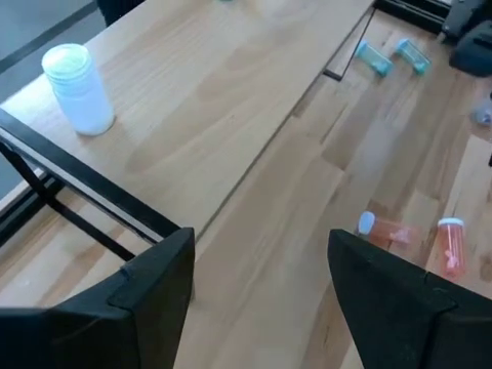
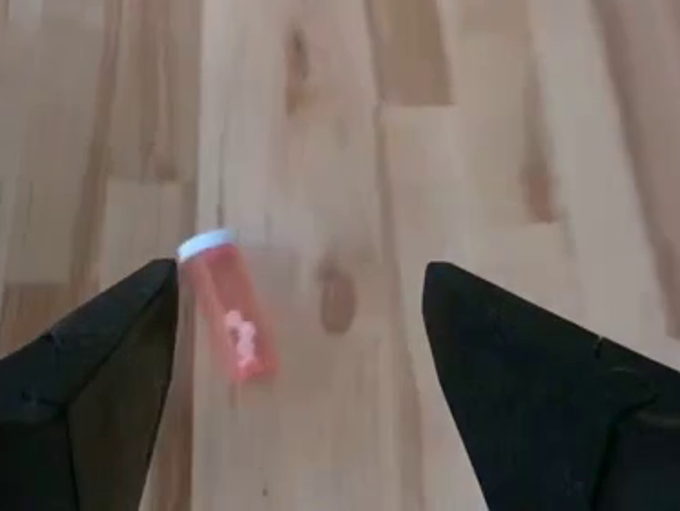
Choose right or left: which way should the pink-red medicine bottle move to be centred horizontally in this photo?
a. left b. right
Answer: b. right
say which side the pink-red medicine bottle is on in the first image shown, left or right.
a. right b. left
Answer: a. right
